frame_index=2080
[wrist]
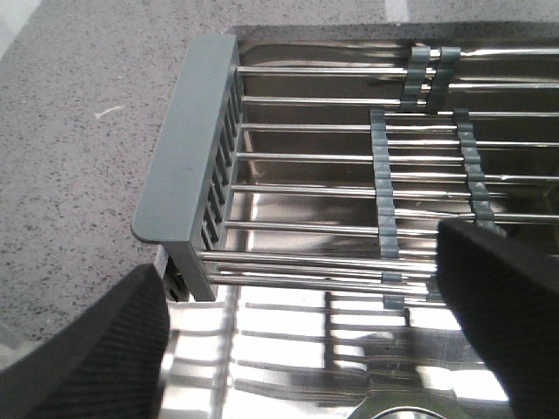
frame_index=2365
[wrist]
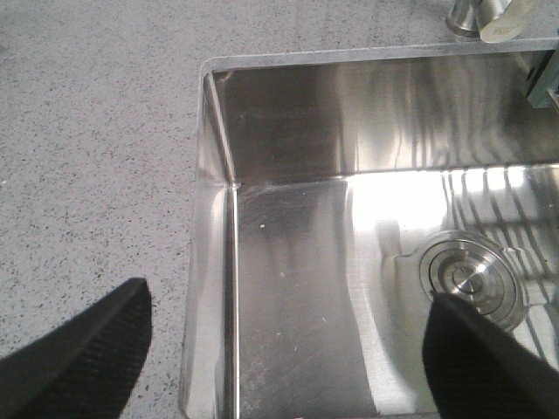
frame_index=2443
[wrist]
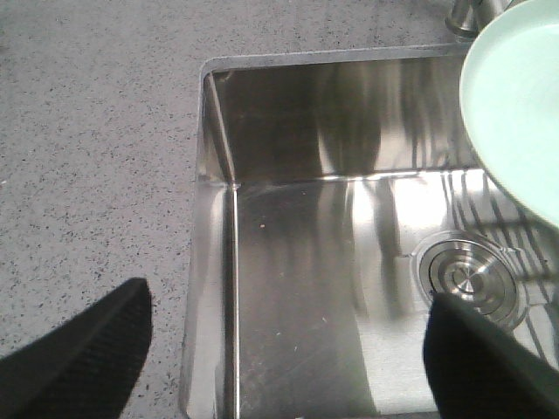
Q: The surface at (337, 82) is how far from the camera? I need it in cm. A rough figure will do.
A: 46
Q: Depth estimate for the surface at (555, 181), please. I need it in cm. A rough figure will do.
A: 27
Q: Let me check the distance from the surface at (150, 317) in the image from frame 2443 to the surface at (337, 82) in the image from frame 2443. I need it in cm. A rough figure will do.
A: 39
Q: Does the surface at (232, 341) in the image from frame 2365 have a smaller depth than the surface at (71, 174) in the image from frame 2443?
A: nope
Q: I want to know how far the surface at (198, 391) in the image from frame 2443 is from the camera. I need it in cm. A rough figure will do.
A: 27
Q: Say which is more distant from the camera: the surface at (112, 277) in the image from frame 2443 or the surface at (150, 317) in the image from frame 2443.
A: surface at (112, 277) in the image from frame 2443
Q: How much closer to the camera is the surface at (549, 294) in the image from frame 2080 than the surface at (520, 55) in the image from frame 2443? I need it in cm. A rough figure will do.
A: 25
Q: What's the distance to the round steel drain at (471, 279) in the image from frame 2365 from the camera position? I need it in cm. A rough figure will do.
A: 52
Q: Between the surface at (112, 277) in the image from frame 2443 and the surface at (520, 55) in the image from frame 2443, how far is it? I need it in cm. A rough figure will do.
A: 33
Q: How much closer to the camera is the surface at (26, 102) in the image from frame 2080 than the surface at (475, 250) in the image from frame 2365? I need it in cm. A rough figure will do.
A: 23
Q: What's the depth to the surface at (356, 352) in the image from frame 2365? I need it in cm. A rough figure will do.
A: 47
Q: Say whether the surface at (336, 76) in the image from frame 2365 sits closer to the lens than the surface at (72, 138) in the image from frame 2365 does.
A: nope
